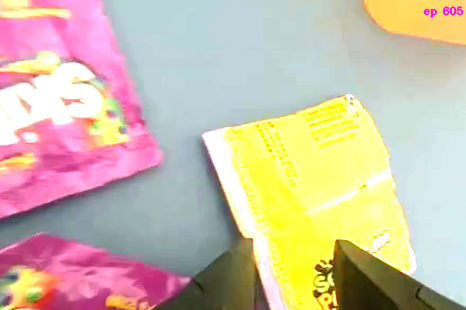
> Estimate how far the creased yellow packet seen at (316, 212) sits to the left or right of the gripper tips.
0.8 centimeters right.
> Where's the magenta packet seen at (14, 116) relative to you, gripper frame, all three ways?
7.6 centimeters left, 4.3 centimeters up and 0.5 centimeters back.
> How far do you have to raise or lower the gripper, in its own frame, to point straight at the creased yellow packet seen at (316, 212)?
0.6 centimeters up.
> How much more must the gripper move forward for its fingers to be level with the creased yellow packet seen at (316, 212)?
Roughly 1.7 centimeters.
